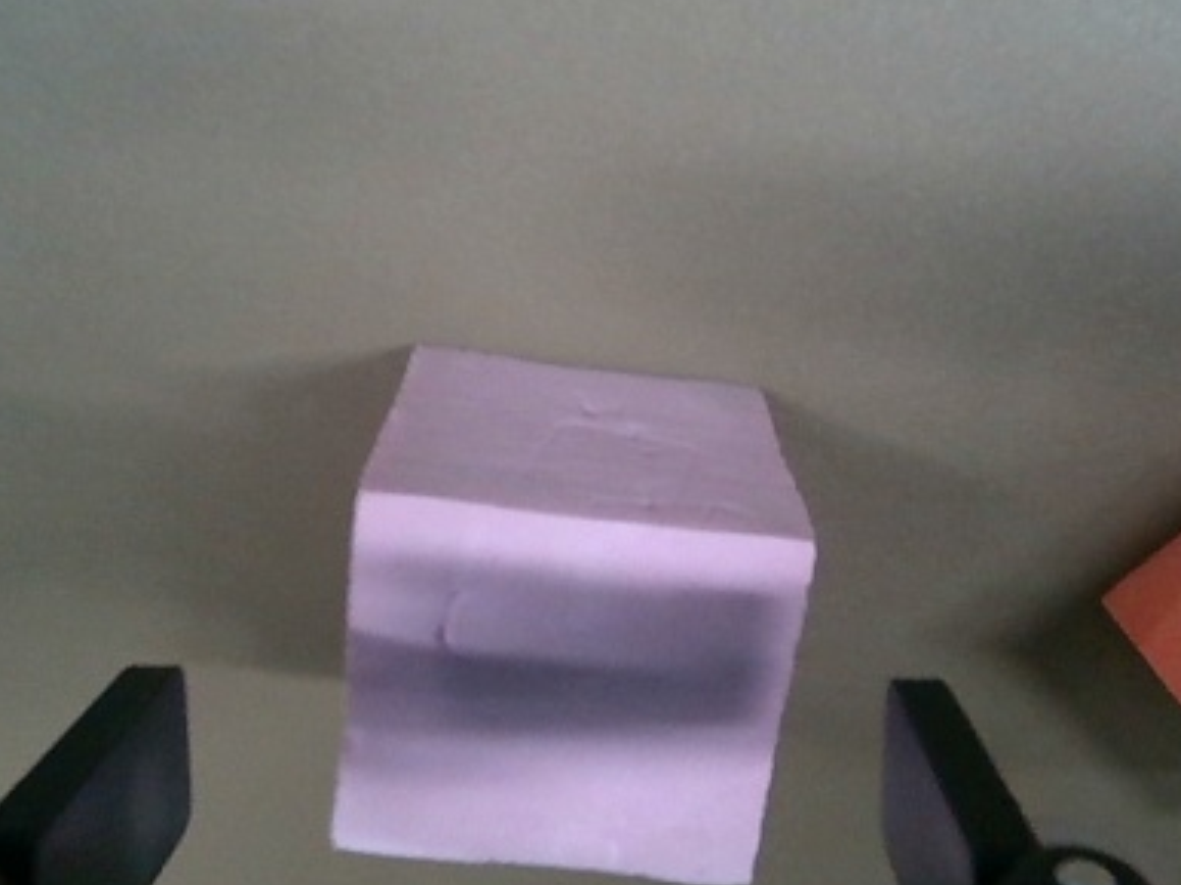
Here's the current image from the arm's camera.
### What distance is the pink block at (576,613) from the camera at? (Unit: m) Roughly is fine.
Relative to the camera, the pink block at (576,613) sits at a depth of 0.16 meters.

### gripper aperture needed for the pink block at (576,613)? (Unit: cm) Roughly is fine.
Width-wise, the pink block at (576,613) comes in at 6 centimeters.

